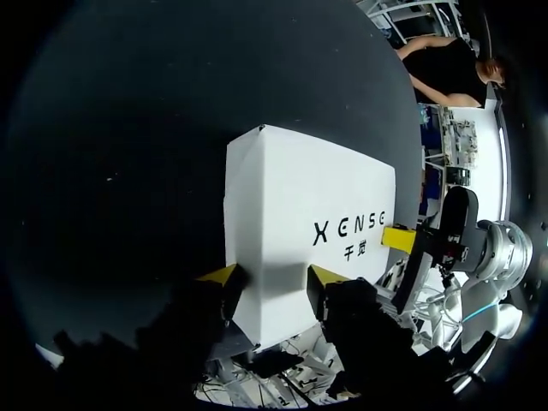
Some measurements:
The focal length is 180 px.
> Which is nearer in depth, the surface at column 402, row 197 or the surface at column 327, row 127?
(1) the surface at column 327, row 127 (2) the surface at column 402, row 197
(1)
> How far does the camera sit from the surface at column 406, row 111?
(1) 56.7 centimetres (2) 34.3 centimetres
(2)
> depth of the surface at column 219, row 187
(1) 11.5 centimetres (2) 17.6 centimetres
(1)
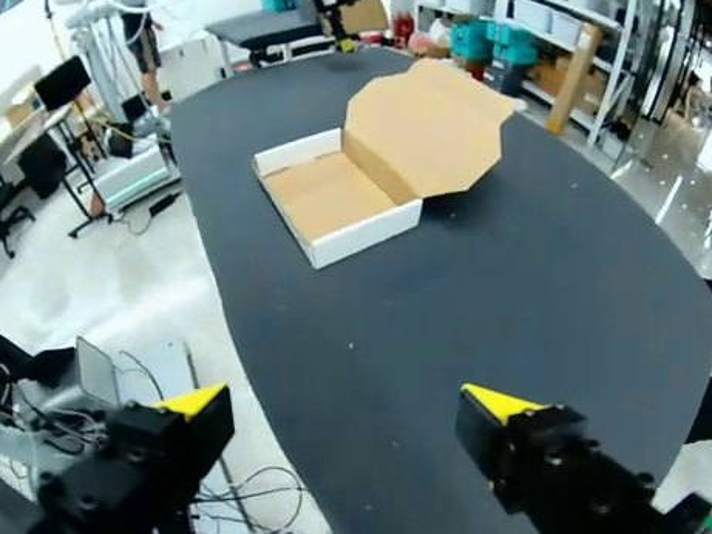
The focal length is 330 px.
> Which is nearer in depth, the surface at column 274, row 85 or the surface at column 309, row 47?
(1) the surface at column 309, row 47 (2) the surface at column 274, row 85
(2)
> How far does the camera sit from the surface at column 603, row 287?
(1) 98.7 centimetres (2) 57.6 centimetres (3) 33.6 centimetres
(3)
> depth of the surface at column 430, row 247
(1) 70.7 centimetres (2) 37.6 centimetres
(2)
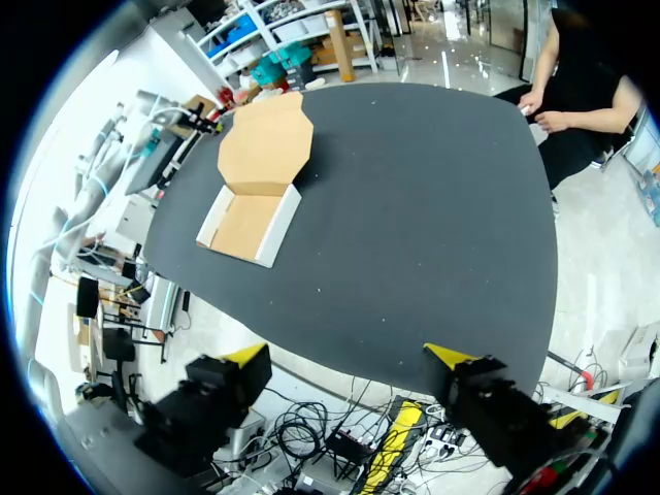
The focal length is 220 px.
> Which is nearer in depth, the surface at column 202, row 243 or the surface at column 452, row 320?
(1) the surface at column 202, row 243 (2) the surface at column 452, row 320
(2)
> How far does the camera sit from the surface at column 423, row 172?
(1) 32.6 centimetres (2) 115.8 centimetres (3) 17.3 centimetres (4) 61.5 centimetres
(1)
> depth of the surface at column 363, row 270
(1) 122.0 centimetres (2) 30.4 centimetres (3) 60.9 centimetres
(2)
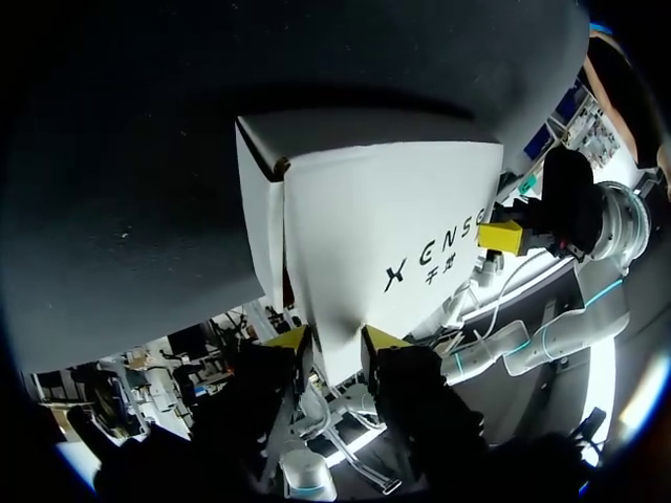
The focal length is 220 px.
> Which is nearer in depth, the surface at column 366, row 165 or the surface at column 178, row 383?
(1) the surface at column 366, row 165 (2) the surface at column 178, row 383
(1)
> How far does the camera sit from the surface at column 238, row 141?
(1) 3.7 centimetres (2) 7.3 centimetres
(2)
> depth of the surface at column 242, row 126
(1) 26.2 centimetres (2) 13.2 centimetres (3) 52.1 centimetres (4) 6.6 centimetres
(4)
